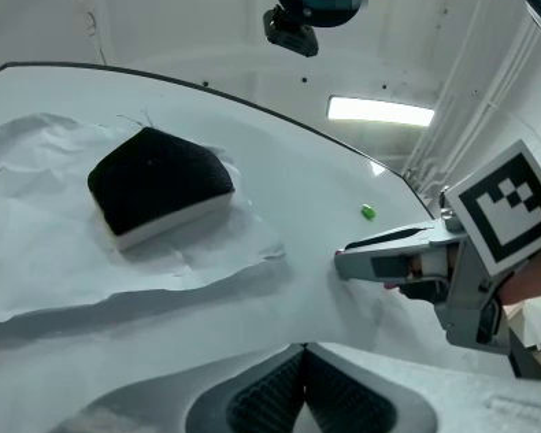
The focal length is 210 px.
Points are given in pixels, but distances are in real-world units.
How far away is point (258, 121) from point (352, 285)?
352 mm

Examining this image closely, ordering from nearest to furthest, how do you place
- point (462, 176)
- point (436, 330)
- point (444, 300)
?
point (444, 300)
point (436, 330)
point (462, 176)

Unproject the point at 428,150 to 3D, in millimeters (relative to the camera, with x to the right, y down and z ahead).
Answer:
(2303, -1051, 2520)

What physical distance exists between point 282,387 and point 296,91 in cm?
272.5

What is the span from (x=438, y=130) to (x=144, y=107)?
3406 mm

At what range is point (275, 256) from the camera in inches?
6.87

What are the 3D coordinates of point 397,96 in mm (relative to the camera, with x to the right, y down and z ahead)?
(1670, -1681, 2316)

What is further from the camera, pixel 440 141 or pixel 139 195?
pixel 440 141

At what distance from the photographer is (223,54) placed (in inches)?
74.38

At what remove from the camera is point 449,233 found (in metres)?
0.121

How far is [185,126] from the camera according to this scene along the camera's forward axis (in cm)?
27.9

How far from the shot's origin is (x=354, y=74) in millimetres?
2140

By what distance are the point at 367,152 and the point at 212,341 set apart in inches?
131.54

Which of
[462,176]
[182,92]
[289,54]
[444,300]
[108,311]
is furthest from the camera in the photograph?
[462,176]

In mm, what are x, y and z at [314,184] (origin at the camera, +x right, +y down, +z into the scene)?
(69, -52, 323)

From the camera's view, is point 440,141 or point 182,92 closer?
point 182,92

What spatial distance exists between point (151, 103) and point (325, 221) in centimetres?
31.8

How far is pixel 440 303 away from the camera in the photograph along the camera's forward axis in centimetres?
13.4

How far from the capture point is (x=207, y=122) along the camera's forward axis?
0.312 m

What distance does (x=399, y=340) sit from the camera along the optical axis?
179mm

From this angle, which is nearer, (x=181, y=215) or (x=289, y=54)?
(x=181, y=215)

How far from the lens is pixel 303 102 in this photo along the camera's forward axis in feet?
7.840

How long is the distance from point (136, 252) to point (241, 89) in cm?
255.1
